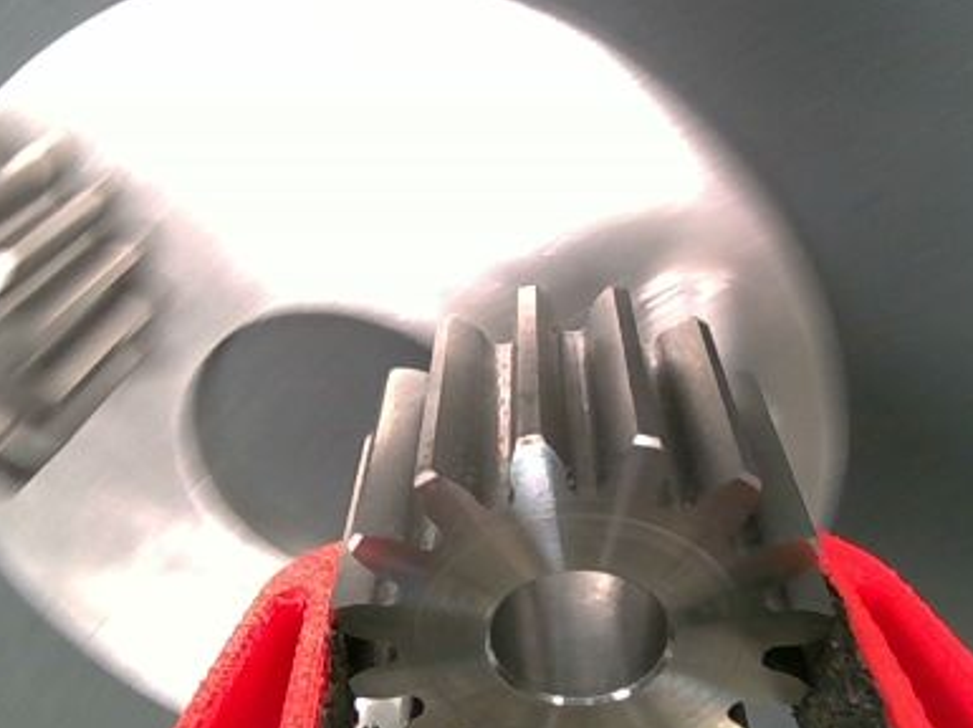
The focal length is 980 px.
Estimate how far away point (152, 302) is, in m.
0.14
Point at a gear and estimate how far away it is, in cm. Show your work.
Pixel: (544, 476)
Edge pixels: (347, 540), (812, 540)
Span in the image = 812 - 347 = 465 px
Actual span: about 3.7 cm
Distance from the camera = focal length * actual span / span in the image = 980 * 3.7 / 465 = 7.8 cm
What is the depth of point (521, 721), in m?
0.09
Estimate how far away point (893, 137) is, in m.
0.12
